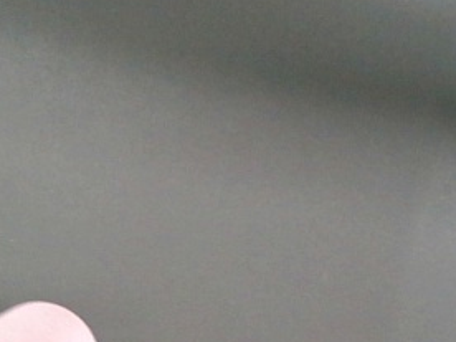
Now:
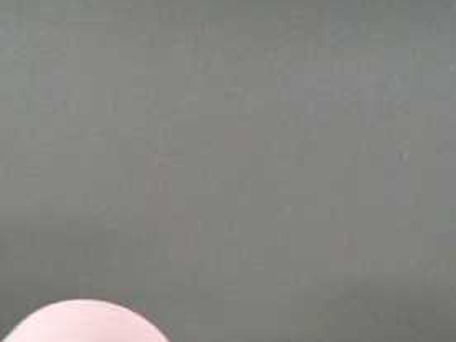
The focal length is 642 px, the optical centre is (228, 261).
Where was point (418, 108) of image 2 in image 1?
[338, 242]
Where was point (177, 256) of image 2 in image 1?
[146, 322]
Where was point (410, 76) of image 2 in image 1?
[334, 219]
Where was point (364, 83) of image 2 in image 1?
[301, 219]
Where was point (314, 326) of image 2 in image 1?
out of view
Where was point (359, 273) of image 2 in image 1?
out of view
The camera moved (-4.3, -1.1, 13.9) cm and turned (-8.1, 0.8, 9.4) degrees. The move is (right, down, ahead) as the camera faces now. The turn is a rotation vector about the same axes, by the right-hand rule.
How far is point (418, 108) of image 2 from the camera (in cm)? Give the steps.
Same point in image 1: (338, 242)
Lens distortion: small
Without the rotation = (338, 242) rotated by (8.1, -0.8, -9.4) degrees = (318, 133)
Parallax in x = 318 - 418 = -100 px
Pixels from centre = 318 - 228 = 90 px
Depth = (focal length * move right - pixels from centre * move ahead) / parallax = (642 * (-4.3) - 90 * 13.9) / (-100) = (-2760.6 - 1251) / (-100) = -4011.6 / (-100) = 40.1 cm
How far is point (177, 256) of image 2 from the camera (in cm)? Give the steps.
Same point in image 1: (146, 322)
Lens distortion: small
Without the rotation = (146, 322) rotated by (8.1, -0.8, -9.4) degrees = (141, 245)
Parallax in x = 141 - 177 = -36 px
Pixels from centre = 141 - 228 = -87 px
Depth = (focal length * move right - pixels from centre * move ahead) / parallax = (642 * (-4.3) - (-87) * 13.9) / (-36) = (-2760.6 - (-1209.3)) / (-36) = -1551.3 / (-36) = 43.1 cm
